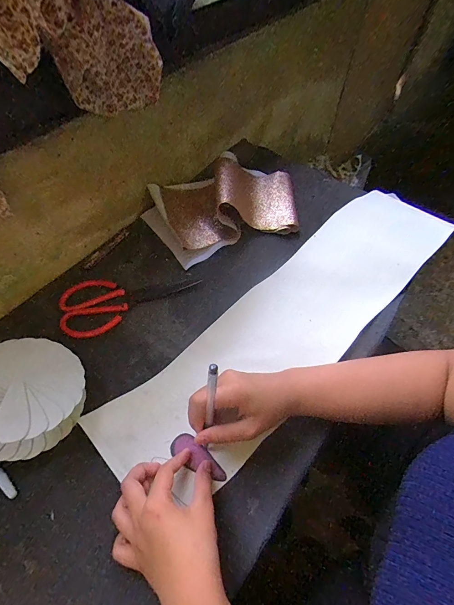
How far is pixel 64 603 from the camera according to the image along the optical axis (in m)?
0.26

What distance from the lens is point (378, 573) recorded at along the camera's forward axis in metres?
0.29

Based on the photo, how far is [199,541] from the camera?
25.3 cm

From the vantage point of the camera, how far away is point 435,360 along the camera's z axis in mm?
361

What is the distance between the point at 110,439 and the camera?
0.35 m

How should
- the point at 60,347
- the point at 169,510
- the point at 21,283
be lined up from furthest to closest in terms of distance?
1. the point at 21,283
2. the point at 60,347
3. the point at 169,510

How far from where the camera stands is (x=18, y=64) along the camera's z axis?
277 mm

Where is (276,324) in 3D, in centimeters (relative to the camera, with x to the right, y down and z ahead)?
(6.9, 3.2, 44.7)

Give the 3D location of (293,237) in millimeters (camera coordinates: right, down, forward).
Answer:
(114, -112, 560)

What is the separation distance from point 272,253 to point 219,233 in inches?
3.85

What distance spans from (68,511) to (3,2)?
18.81 inches

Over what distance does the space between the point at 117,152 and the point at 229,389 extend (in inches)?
15.50

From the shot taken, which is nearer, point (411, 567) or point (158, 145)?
point (411, 567)

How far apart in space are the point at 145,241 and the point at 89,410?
296 mm

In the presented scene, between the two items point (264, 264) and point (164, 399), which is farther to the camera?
point (264, 264)

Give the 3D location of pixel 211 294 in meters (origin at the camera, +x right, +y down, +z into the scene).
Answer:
(-0.025, -0.011, 0.495)

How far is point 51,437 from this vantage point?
13.41 inches

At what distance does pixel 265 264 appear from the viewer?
21.42 inches

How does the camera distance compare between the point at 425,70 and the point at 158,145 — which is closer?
the point at 425,70

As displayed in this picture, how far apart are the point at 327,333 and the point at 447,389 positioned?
0.15 meters

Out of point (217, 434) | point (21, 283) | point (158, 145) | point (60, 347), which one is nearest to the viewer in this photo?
point (217, 434)

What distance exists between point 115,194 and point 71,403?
0.34m

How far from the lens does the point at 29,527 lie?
296mm
